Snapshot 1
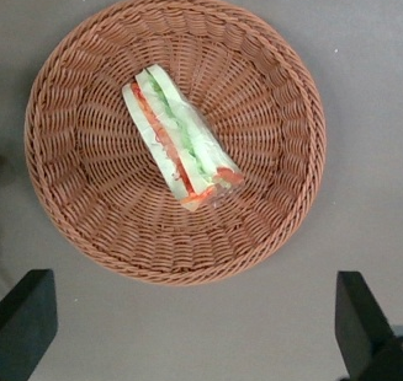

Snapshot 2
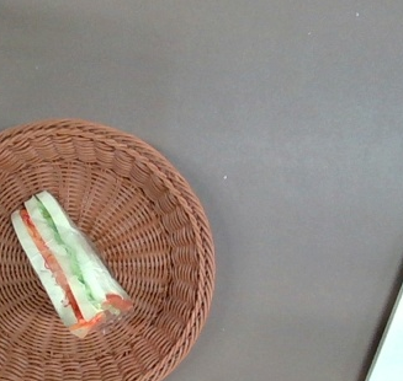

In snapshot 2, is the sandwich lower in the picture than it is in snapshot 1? yes
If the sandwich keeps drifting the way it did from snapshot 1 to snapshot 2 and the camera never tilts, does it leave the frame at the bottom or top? bottom
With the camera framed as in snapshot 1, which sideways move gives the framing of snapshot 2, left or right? right
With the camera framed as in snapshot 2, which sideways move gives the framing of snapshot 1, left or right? left
